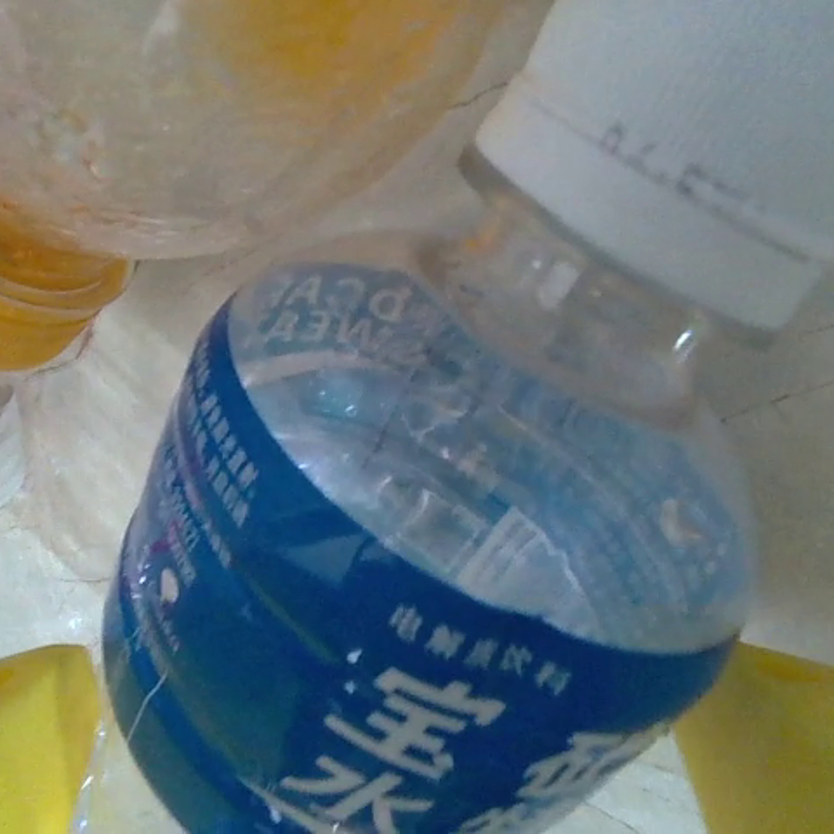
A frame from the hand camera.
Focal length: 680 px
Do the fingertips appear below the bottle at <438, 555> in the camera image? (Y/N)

Y

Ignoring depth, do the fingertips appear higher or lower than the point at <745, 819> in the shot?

higher

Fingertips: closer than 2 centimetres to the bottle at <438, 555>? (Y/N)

N

